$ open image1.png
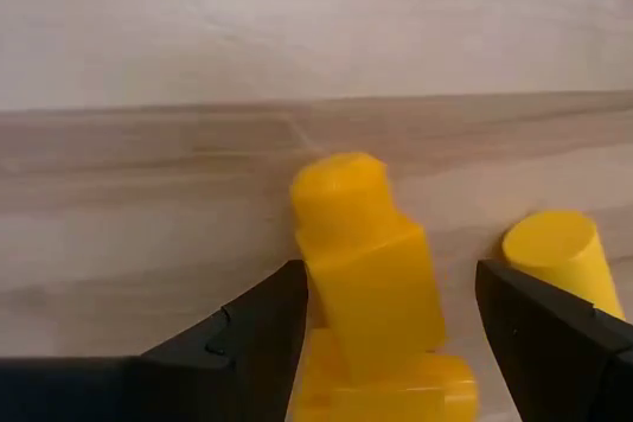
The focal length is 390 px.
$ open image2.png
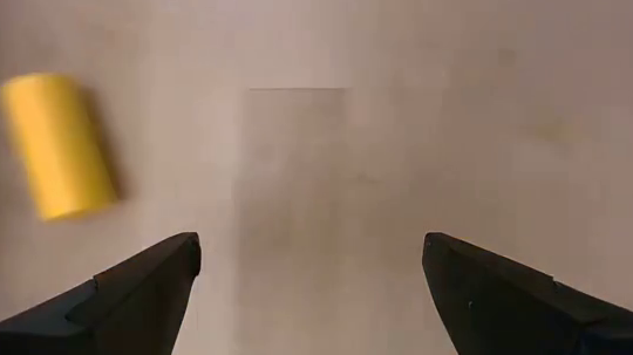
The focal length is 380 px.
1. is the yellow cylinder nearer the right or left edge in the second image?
Left.
